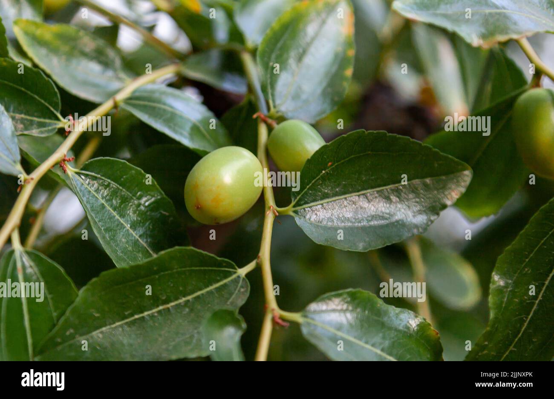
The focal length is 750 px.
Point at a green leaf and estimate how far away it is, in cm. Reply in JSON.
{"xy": [148, 314], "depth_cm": 19.3}
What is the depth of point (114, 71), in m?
0.26
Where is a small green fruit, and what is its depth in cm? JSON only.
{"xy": [223, 185], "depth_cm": 20.0}
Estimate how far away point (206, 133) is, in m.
0.23
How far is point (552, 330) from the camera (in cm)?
20.7
